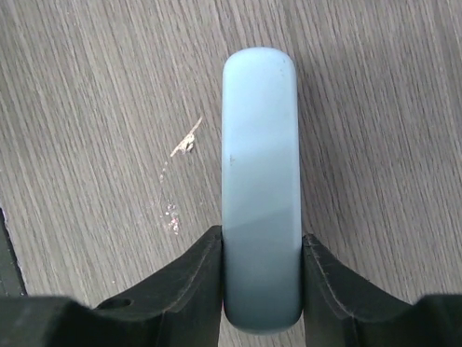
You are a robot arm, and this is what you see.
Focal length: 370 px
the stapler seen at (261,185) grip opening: 3 centimetres.
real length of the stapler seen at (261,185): 10 centimetres.
